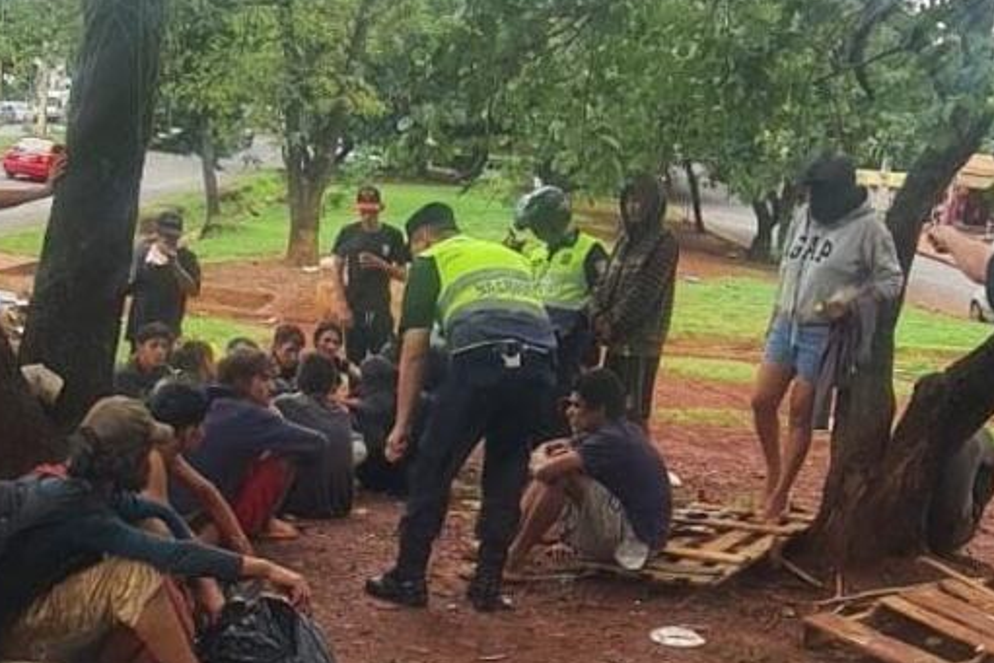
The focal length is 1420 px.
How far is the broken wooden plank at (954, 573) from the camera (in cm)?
641.6
